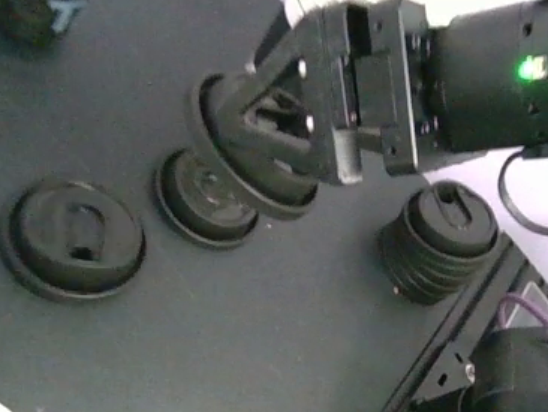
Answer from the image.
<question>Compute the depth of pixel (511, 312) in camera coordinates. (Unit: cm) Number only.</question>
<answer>60.5</answer>
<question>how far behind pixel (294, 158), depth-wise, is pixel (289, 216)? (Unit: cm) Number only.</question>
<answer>5.9</answer>
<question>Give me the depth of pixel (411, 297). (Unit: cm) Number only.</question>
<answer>52.8</answer>
